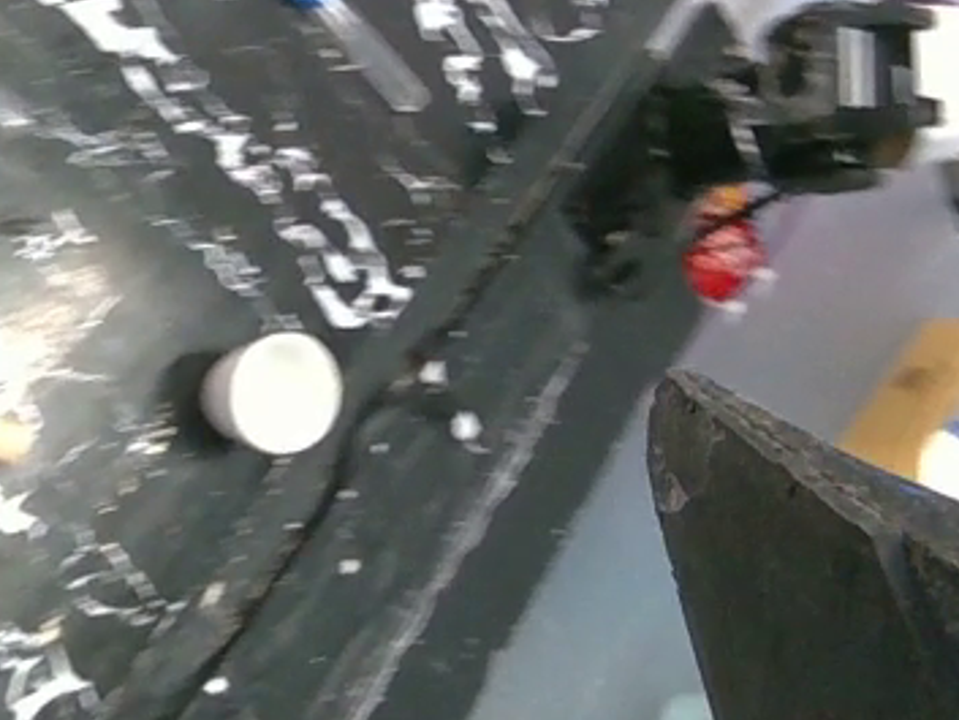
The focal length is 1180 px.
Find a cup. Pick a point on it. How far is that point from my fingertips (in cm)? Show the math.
Where the fingertips would meet: at (293, 382), depth: about 14.9 cm
Cup: at (278, 389), depth: about 44.6 cm
Ahead = object depth - fingertip depth = 44.6 - 14.9 = 29.7 cm
Right of the fingertips: about -1.1 cm
Down from the fingertips: about 3.8 cm
Straight-line distance = sqrt(ahead^2 + right^2 + down^2) = sqrt(29.7^2 + (-1.1)^2 + 3.8^2) = 30.0 cm
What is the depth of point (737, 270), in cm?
69.1
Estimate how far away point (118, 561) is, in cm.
43.9
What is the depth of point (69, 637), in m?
0.423
